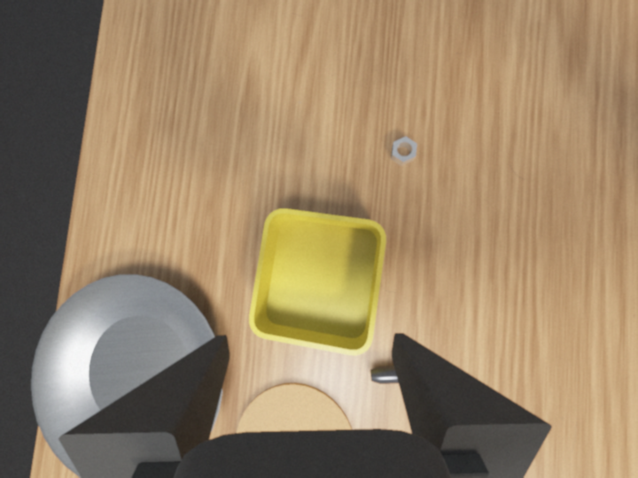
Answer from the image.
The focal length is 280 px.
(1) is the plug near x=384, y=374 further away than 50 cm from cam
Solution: no
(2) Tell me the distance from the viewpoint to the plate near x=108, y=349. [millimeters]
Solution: 255 mm
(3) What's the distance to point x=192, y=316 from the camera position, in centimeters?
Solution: 23.4 cm
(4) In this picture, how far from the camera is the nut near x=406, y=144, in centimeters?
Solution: 23.8 cm
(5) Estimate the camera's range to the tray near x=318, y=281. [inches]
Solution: 9.4 in
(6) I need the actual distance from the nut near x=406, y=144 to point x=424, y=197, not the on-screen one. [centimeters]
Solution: 4.8 cm
